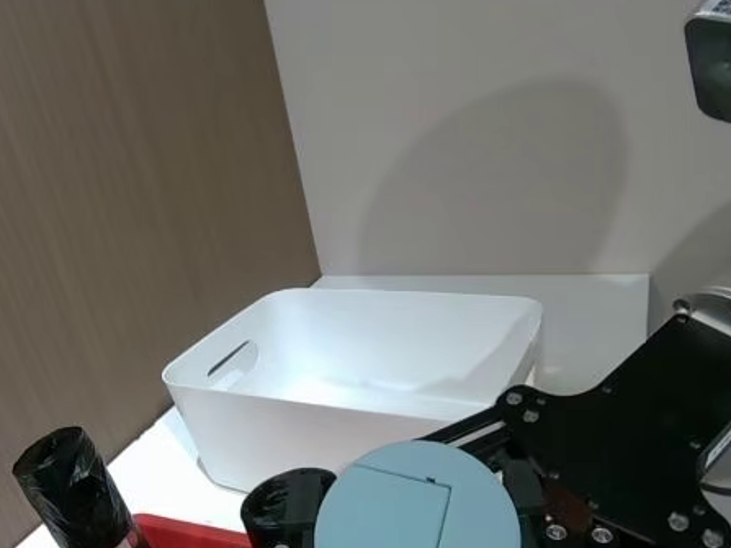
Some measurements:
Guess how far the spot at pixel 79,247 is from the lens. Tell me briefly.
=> Relative to the camera, the spot at pixel 79,247 sits at a depth of 616 millimetres.
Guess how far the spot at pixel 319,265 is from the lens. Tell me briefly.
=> Relative to the camera, the spot at pixel 319,265 sits at a depth of 1010 millimetres.
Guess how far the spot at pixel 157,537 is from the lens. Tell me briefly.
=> Relative to the camera, the spot at pixel 157,537 sits at a depth of 439 millimetres.
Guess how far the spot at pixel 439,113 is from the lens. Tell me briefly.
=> Relative to the camera, the spot at pixel 439,113 sits at a depth of 843 millimetres.
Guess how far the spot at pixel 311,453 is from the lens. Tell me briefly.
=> Relative to the camera, the spot at pixel 311,453 sits at a depth of 503 millimetres.
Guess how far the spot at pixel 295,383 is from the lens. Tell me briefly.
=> Relative to the camera, the spot at pixel 295,383 sits at a depth of 700 millimetres.
